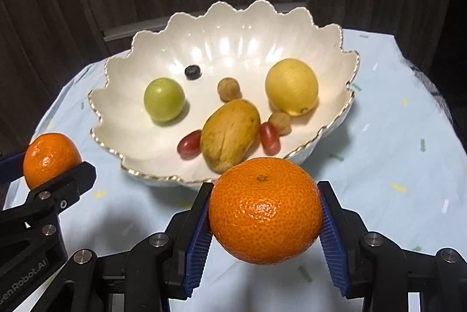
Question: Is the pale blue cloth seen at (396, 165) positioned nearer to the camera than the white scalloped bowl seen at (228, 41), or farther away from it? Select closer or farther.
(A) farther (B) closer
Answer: B

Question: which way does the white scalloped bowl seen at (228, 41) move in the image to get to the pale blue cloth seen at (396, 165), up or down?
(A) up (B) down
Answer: B

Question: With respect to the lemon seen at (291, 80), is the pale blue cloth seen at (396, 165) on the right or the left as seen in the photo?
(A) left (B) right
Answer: B

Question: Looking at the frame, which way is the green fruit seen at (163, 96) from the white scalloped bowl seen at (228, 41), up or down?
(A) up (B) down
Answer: B

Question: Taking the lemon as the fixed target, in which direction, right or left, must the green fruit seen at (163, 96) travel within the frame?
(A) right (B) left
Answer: A

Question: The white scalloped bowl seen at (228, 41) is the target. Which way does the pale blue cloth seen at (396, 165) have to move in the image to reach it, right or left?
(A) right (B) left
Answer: B

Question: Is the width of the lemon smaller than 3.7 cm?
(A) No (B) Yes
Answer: A

